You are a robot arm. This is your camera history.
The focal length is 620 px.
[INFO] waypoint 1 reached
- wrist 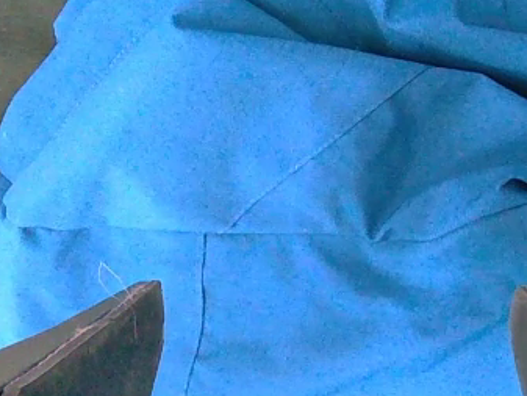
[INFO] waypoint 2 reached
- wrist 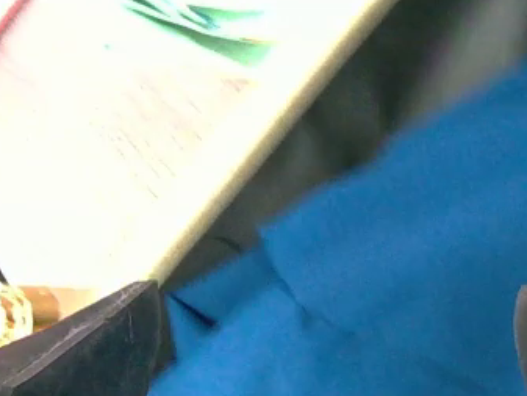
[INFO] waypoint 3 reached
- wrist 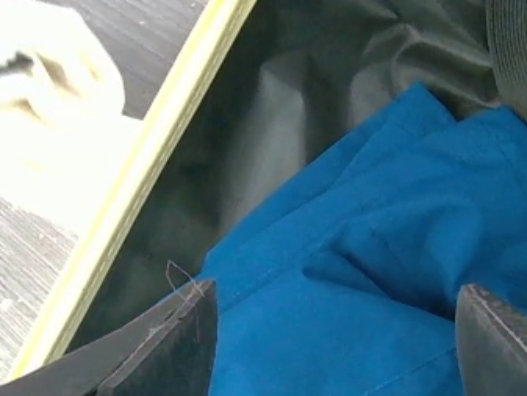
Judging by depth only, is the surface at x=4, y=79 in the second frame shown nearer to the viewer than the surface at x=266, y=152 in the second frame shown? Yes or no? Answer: No
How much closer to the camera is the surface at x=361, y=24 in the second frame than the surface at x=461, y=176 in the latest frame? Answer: 0.046 metres
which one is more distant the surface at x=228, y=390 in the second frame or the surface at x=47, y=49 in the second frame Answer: The surface at x=47, y=49 in the second frame
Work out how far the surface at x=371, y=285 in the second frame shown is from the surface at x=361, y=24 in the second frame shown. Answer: 0.099 metres
